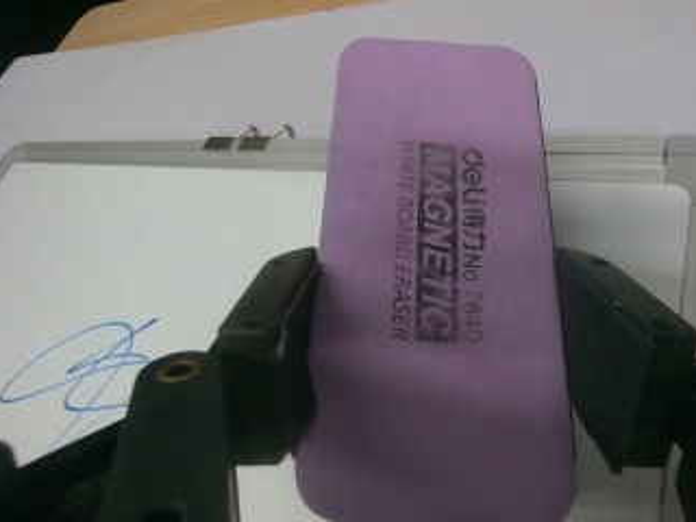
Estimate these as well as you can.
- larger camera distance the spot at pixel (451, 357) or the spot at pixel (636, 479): The spot at pixel (636, 479).
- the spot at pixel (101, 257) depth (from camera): 25.7 cm.
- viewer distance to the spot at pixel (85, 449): 6.4 cm.
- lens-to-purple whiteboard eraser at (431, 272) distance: 8.8 cm.
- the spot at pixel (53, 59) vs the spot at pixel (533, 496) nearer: The spot at pixel (533, 496).
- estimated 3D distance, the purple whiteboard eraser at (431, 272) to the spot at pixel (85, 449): 6.0 cm.
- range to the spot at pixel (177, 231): 23.7 cm.
